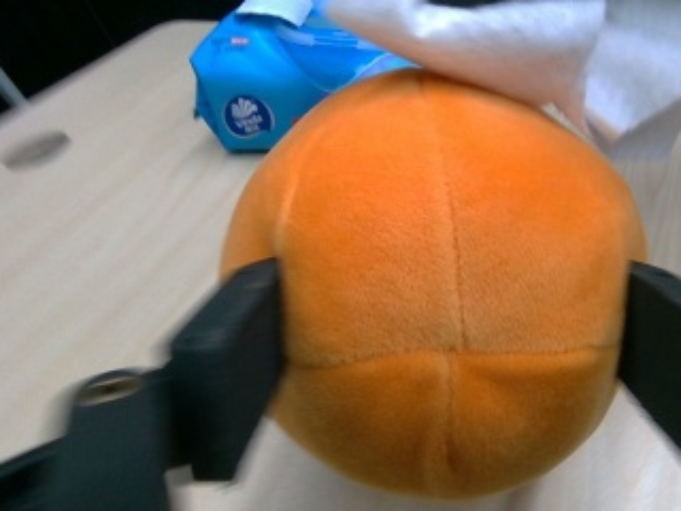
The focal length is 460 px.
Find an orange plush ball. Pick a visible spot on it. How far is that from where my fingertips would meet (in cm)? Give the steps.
Where the fingertips would meet: at (445, 286), depth ≈ 11.4 cm
Orange plush ball: at (441, 218), depth ≈ 7.7 cm
Ahead = object depth − fingertip depth = 7.7 − 11.4 = -3.7 cm
Right of the fingertips ≈ -0.4 cm
Down from the fingertips ≈ -1.4 cm
Distance = √(ahead² + right² + down²) = √((-3.7)² + (-0.4)² + (-1.4)²) = 4.0 cm
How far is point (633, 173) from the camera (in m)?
0.27
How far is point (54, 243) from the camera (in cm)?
28.6
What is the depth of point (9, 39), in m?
1.50
